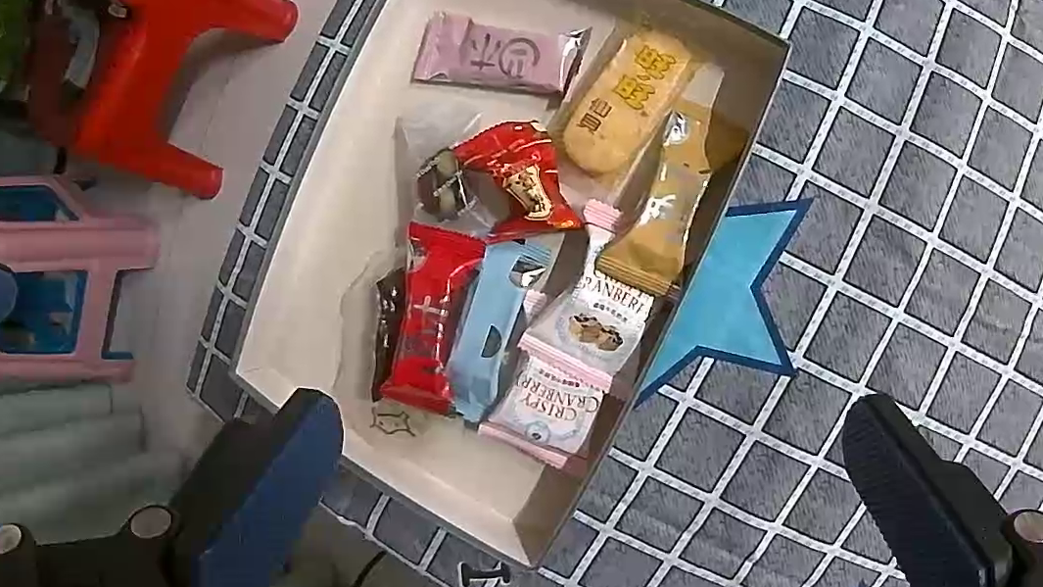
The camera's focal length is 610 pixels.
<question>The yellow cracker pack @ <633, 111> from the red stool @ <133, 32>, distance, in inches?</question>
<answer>roughly 31.7 inches</answer>
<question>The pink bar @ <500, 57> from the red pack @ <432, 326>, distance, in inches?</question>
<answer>roughly 5.3 inches</answer>
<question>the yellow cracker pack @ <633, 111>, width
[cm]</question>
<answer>roughly 3.8 centimetres</answer>
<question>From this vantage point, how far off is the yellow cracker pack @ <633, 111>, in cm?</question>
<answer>roughly 27.8 centimetres</answer>
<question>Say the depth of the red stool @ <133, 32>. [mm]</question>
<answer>roughly 656 millimetres</answer>
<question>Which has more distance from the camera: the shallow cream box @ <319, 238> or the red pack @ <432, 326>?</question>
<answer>the shallow cream box</answer>
